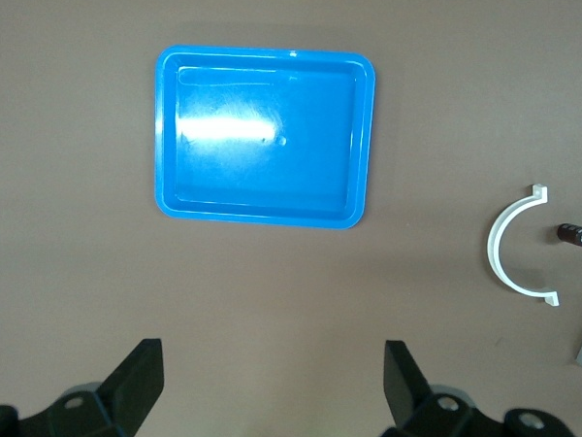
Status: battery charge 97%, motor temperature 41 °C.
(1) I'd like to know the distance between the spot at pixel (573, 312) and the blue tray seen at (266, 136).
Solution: About 588 mm
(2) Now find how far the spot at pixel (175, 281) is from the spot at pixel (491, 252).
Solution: About 526 mm
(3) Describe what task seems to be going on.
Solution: It isn't certain, but the robot may be about to pick up an item from the table and place it in the tray.
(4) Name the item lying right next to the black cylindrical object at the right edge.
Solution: a white curved piece
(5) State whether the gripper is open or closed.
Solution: The gripper is open, with its two black fingers spread wide apart.
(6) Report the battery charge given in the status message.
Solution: The battery charge is 97%.
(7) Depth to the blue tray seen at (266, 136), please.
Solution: About 604 mm
